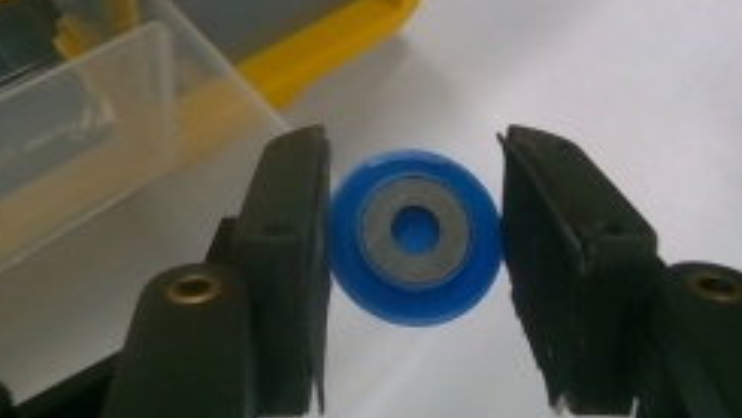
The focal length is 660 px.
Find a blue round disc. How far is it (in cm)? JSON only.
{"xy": [413, 222], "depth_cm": 9.4}
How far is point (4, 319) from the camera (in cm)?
21.3
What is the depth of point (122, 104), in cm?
18.0
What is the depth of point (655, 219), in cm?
28.2
